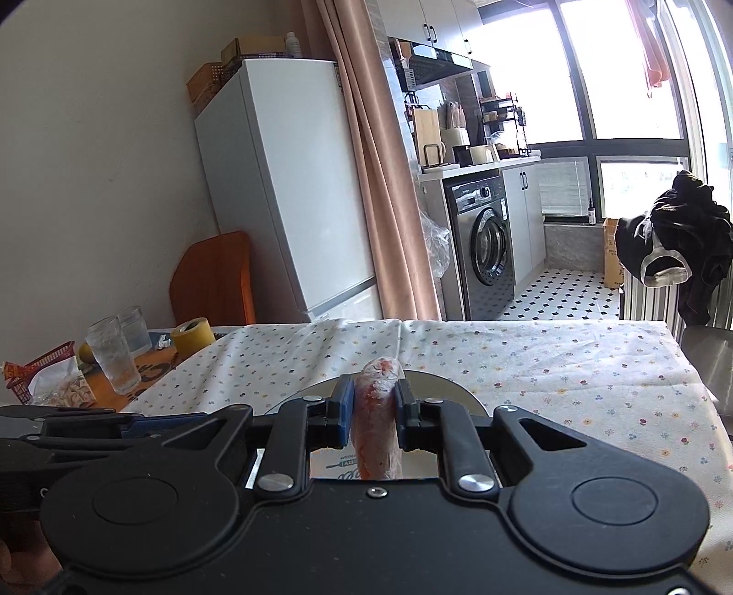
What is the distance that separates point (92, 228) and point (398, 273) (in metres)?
1.230

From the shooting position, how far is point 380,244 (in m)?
1.253

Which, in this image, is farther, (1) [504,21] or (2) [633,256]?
(1) [504,21]

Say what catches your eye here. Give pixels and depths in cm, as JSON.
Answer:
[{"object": "plate", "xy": [453, 389], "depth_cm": 27.8}, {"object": "flowered cloth", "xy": [549, 366], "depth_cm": 32.4}]

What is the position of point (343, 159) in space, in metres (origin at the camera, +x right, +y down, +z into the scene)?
(-0.118, -0.502, 1.127)

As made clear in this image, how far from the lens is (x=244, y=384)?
16.81 inches

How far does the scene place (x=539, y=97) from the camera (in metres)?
2.112

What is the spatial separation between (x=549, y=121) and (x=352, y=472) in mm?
2819

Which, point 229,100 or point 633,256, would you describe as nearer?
point 633,256

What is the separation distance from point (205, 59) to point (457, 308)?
1760mm

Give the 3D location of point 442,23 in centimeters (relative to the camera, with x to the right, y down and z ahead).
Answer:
(42.3, -179.3, 161.6)

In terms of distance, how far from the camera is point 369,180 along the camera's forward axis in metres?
1.189

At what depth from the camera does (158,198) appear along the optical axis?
1139mm

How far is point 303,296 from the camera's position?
1.079 m

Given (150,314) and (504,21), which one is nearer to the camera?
(150,314)

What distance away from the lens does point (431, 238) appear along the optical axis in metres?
1.436

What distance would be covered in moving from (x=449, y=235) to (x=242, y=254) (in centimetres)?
91.6

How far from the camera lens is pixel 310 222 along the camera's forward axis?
3.500ft
